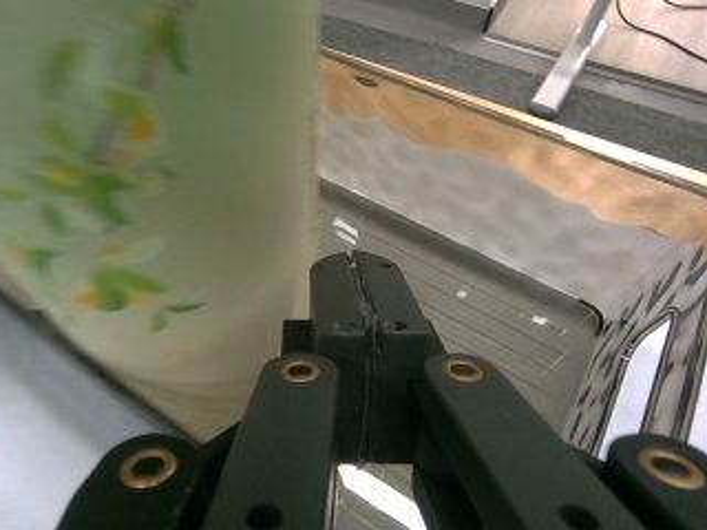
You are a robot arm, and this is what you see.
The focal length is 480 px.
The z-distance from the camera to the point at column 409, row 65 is 142 cm.
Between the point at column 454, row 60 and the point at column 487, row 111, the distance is 138 cm.
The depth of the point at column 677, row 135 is 129 cm.
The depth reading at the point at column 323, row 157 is 25 cm.
